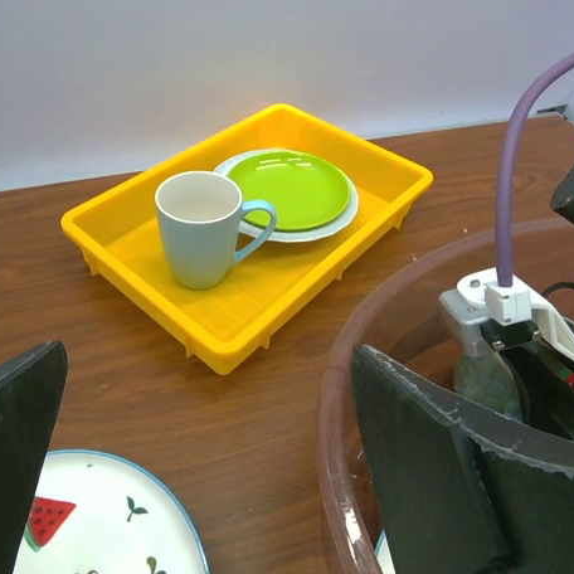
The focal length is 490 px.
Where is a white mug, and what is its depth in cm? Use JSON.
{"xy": [198, 228], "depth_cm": 44.6}
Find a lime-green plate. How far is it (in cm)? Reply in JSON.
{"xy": [291, 186], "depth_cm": 59.9}
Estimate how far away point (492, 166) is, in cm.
71.8
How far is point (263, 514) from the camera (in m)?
0.375
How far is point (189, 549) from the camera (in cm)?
31.3
